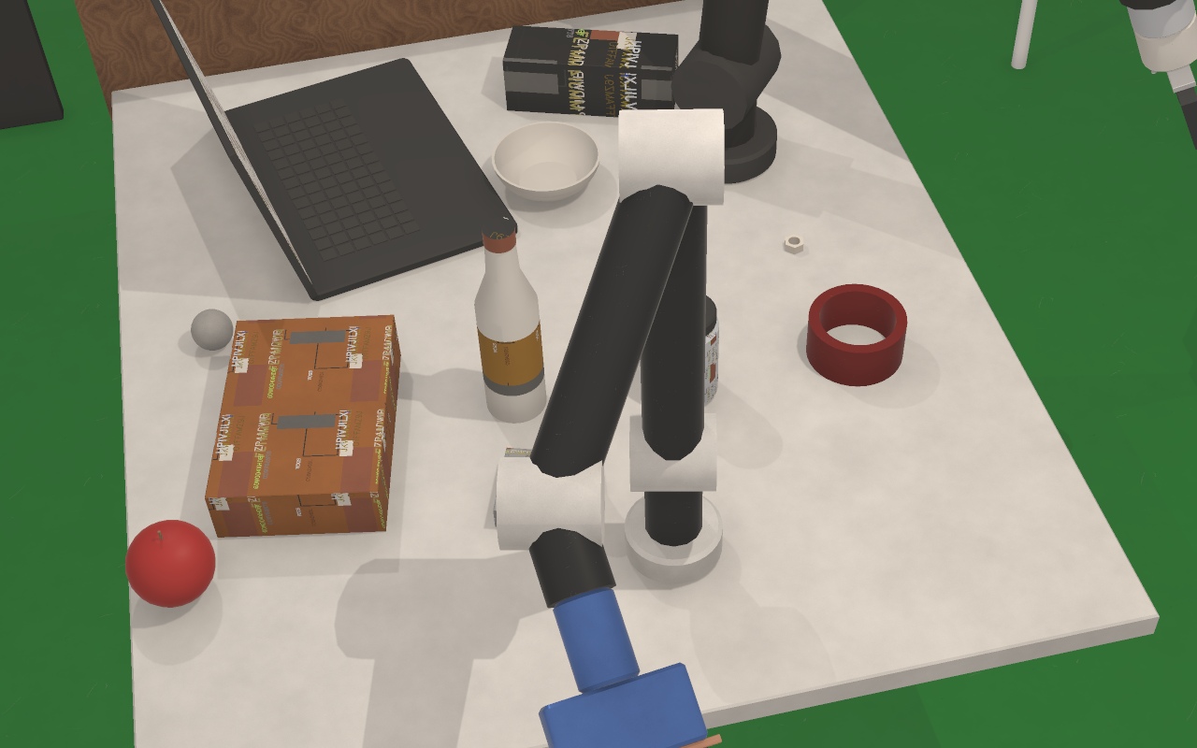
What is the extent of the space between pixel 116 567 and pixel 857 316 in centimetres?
133.3

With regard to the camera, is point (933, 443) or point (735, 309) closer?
point (933, 443)

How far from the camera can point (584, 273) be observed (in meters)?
1.81

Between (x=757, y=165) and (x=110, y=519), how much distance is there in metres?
1.27

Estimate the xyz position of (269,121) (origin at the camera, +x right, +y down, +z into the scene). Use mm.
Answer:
(-387, -298, 1986)

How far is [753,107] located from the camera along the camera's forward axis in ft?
6.13

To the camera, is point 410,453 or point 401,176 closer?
point 410,453

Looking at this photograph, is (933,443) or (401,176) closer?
(933,443)

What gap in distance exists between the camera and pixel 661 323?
129.7cm

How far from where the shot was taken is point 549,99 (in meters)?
1.98

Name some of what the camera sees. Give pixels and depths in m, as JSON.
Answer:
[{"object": "box", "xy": [588, 71], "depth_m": 1.944}]

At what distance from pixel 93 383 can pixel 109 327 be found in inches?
5.18

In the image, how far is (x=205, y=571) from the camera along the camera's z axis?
1.50m

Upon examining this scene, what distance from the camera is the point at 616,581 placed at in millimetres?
1528

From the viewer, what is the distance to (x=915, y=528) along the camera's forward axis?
1556mm

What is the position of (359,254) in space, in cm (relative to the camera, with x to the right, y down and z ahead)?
(-25.8, -12.9, 182.2)

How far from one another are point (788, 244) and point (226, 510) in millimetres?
661

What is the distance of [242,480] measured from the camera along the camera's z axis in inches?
60.92
